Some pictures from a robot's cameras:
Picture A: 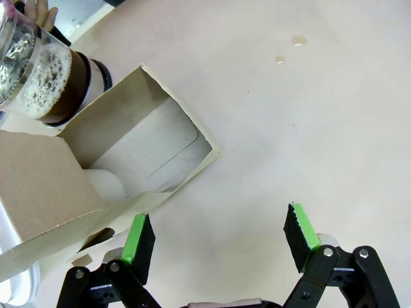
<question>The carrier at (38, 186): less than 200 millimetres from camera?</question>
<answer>Yes.</answer>
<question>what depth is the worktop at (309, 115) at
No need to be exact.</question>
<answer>229 millimetres.</answer>
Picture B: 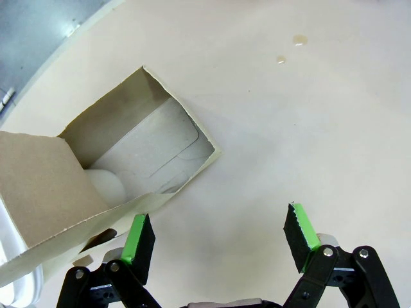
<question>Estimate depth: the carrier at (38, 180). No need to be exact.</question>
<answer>115 millimetres.</answer>
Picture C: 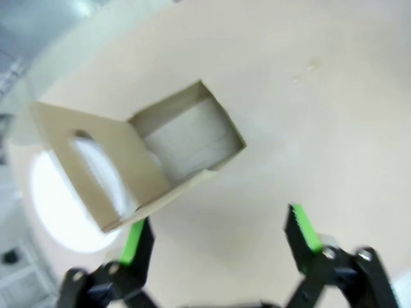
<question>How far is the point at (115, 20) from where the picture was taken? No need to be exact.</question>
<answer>1303 millimetres.</answer>
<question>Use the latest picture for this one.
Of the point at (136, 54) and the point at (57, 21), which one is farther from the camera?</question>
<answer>The point at (57, 21).</answer>
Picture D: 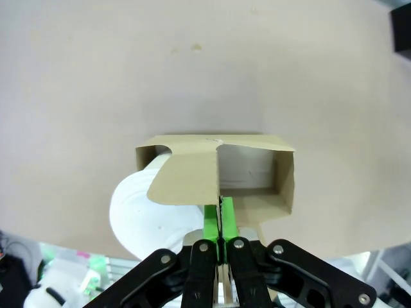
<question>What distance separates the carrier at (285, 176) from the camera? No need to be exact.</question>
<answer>331 millimetres.</answer>
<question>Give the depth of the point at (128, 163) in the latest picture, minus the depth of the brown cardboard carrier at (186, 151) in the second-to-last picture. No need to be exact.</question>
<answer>65 millimetres.</answer>
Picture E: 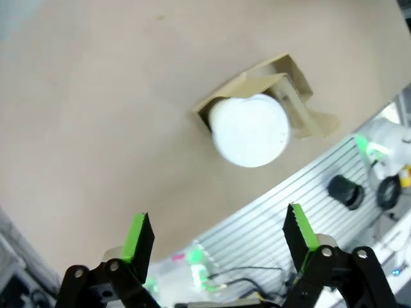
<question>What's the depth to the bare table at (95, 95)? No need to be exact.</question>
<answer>390 millimetres.</answer>
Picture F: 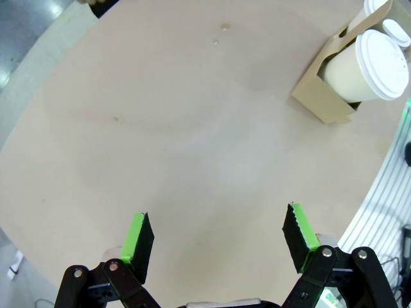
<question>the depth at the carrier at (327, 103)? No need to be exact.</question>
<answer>310 millimetres.</answer>
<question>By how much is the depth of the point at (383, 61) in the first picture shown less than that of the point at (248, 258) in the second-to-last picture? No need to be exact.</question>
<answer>469 millimetres.</answer>
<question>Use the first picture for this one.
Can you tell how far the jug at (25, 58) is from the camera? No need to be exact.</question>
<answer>145 millimetres.</answer>
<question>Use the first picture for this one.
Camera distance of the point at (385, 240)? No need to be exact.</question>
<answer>205 millimetres.</answer>
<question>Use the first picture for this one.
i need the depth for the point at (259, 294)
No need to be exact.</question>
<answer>224 millimetres.</answer>
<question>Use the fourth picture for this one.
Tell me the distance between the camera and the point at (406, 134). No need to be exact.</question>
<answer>389 millimetres.</answer>
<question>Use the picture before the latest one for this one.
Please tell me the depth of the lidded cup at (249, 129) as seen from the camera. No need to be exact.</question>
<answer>261 millimetres.</answer>
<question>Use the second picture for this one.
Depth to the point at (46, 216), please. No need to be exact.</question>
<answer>102 millimetres.</answer>
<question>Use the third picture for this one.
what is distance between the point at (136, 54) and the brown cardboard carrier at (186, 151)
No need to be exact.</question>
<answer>177 millimetres.</answer>
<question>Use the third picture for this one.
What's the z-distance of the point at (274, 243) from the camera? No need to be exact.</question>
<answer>309 millimetres.</answer>
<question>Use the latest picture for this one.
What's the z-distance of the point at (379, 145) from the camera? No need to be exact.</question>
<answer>374 millimetres.</answer>
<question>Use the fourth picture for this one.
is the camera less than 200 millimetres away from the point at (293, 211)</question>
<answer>No.</answer>
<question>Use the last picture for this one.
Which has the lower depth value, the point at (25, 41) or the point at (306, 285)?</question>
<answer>The point at (306, 285).</answer>
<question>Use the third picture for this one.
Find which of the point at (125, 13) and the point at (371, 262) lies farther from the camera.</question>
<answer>The point at (125, 13).</answer>
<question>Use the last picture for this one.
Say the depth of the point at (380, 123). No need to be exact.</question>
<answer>377 millimetres.</answer>
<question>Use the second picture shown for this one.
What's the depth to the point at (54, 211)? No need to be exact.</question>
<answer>111 millimetres.</answer>
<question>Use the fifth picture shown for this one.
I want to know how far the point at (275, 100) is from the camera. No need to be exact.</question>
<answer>268 millimetres.</answer>
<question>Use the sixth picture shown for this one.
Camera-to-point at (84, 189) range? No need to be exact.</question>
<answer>340 millimetres.</answer>
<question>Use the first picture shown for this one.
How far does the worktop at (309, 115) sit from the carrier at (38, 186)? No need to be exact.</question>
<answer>245 millimetres.</answer>
